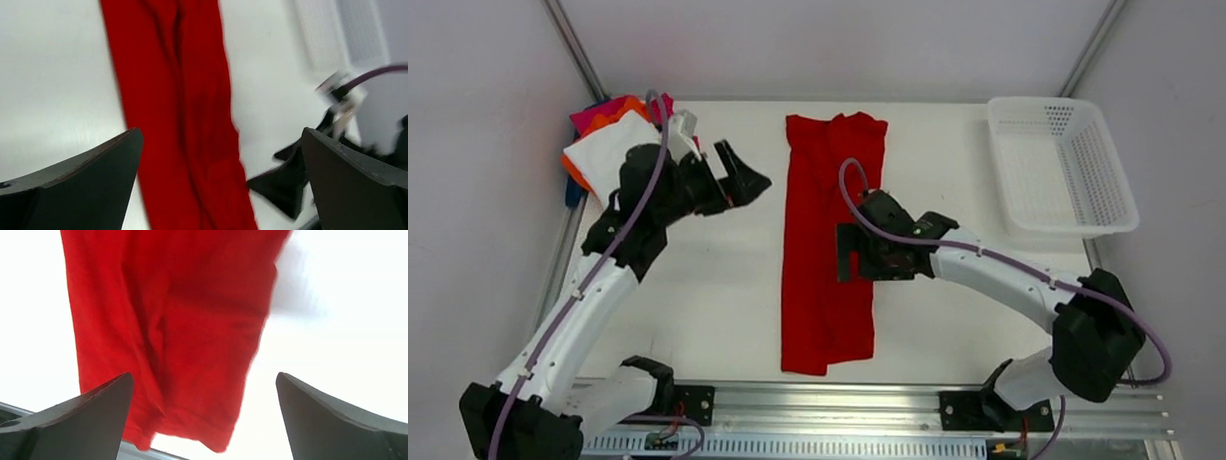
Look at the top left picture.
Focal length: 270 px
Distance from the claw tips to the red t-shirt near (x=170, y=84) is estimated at 0.287 meters.
